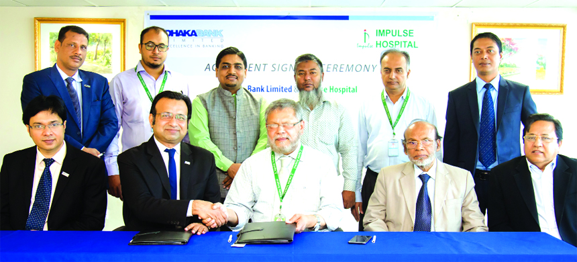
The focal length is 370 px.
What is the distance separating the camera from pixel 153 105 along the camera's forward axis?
99.0 inches

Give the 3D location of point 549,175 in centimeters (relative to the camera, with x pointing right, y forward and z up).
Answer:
(178, 250, -30)

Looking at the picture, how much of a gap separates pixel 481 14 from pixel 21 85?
6204 mm

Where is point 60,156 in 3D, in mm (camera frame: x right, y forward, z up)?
(-1568, 2529, -173)

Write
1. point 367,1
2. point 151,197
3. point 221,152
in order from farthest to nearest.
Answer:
point 367,1, point 221,152, point 151,197

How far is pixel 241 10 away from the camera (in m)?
4.83

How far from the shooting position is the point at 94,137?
10.2 feet

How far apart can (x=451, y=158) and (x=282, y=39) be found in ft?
8.79

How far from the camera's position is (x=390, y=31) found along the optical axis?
15.7ft

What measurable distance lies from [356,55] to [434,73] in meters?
1.06

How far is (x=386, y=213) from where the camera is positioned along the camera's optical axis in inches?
98.4

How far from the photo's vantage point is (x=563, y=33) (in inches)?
188

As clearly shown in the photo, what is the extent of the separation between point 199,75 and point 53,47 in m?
1.96

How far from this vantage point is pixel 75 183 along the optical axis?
2.46 meters

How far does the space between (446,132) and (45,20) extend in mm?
5041

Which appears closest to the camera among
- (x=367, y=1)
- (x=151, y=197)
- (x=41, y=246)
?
(x=41, y=246)

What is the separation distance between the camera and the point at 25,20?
4863 mm

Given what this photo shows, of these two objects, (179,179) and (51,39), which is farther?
(51,39)

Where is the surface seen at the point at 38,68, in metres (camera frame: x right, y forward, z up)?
(-3.29, 4.84, 0.82)

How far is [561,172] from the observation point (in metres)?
2.46

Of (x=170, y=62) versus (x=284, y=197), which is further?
(x=170, y=62)

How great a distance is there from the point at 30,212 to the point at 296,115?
1841 mm

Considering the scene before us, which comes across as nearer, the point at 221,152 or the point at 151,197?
the point at 151,197
